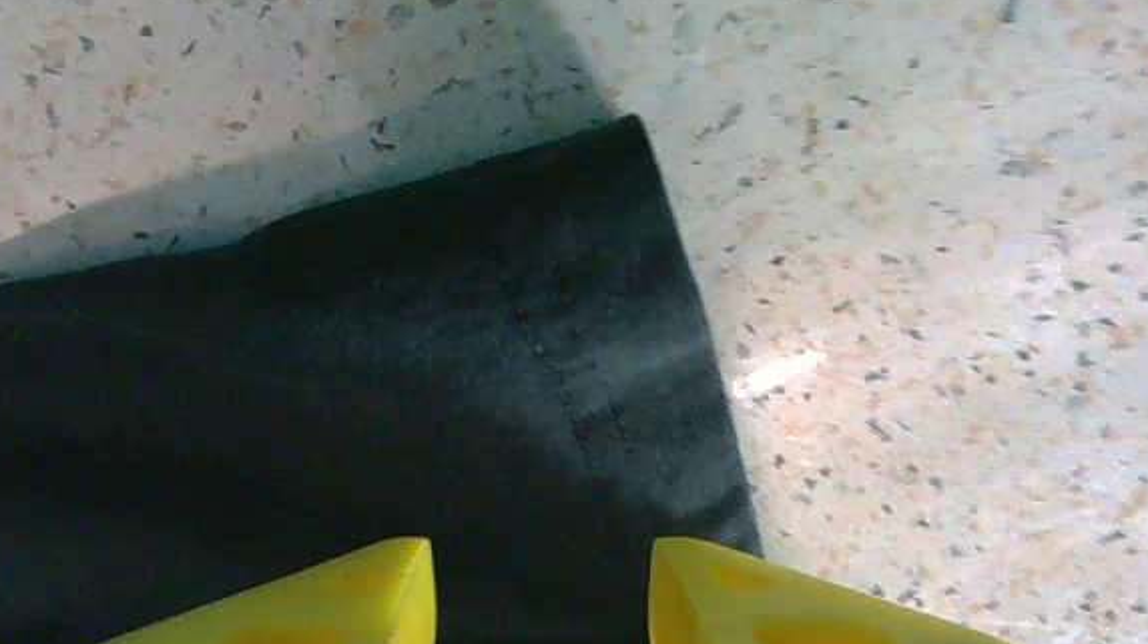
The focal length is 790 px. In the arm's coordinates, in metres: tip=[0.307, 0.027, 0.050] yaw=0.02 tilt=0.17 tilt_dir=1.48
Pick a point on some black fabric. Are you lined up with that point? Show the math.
Black fabric: pixel (458, 358)
Spot straight below the gripper: (536, 437)
Offset right in the picture ≈ -0.012 m
Offset up in the picture ≈ 0.014 m
Picture right, in the arm's axes = (cos(yaw), sin(yaw)) = (cos(0.02), sin(0.02)) = (1.000, 0.020)
Picture up, in the arm's axes = (-sin(yaw), cos(yaw)) = (-0.020, 1.000)
Move = offset right × picture right + offset up × picture up = -0.012 × (1.000, 0.020) + 0.014 × (-0.020, 1.000) = (-0.012, 0.014) m
Goal = tip + move = (0.307, 0.027) + (-0.012, 0.014) = (0.295, 0.041) m
Distance to move = √((-0.012)² + 0.014²) = 0.018 m
Lined up (within 0.02 m)? 0.018 < 0.02, so yes
